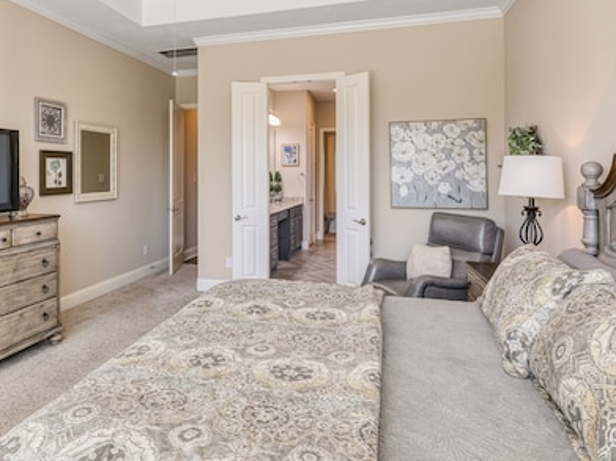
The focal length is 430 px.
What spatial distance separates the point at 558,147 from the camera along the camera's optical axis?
295 cm

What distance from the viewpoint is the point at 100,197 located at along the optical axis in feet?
14.0

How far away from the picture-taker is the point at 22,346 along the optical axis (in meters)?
2.84

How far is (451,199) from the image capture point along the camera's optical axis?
4.26 metres

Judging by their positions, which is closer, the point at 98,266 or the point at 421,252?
the point at 421,252

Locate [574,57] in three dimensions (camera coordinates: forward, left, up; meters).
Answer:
(2.66, -1.51, 1.02)

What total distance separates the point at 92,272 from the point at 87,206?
2.26ft

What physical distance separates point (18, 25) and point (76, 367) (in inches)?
110

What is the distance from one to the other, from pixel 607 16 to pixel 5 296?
3.84m

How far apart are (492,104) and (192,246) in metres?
4.61

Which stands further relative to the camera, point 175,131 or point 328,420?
point 175,131

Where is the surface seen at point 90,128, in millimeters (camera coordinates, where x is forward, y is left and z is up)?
(4064, 2236, 1047)

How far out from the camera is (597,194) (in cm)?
227

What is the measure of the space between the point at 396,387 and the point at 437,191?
3.09 metres

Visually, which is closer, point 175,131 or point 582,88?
point 582,88

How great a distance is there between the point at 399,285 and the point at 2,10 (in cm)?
384

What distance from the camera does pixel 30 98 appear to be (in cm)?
334

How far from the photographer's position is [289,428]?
109 cm

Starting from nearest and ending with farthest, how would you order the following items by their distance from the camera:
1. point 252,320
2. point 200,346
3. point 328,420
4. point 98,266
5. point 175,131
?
point 328,420 → point 200,346 → point 252,320 → point 98,266 → point 175,131

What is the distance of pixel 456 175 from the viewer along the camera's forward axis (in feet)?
13.9

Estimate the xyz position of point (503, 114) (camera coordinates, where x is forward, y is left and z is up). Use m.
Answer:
(4.16, -1.75, 1.09)

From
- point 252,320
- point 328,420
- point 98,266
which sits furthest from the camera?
point 98,266

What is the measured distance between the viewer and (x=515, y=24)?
12.3ft
